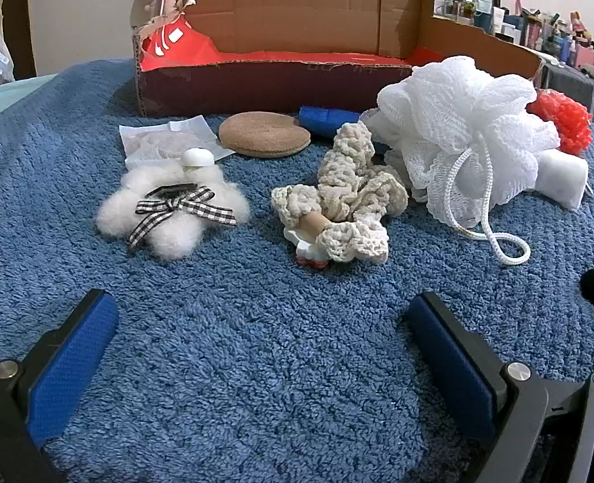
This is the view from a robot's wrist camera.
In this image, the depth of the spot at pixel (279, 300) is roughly 112 mm.
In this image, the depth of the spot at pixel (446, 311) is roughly 95 mm.
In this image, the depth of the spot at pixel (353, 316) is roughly 108 mm.
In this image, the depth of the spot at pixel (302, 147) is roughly 195 mm.
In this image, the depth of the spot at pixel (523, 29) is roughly 1078 mm.
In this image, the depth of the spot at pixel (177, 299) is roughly 108 mm.
